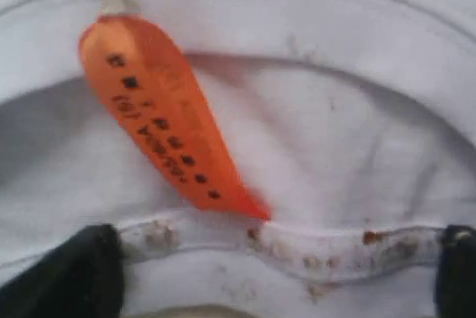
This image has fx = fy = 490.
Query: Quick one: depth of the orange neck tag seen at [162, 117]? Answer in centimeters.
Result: About 9.5 cm
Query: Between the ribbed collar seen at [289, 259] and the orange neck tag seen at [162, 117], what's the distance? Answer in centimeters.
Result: About 4.6 cm
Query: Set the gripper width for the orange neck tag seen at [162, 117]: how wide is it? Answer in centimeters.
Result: About 1.6 cm
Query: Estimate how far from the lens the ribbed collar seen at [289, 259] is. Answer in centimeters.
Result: About 11.6 cm
